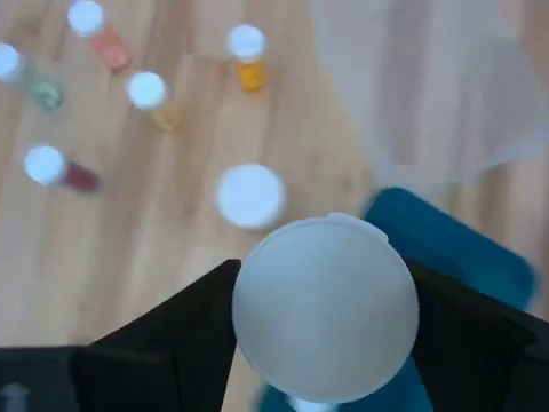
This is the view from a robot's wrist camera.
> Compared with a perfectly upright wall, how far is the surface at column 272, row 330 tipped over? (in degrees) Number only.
81
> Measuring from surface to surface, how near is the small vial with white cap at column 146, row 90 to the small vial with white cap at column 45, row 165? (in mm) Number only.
61
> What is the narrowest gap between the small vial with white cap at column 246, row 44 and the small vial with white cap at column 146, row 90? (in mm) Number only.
53
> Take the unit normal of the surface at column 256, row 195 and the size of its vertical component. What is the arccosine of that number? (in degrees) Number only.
1
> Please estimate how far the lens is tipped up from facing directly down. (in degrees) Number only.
9
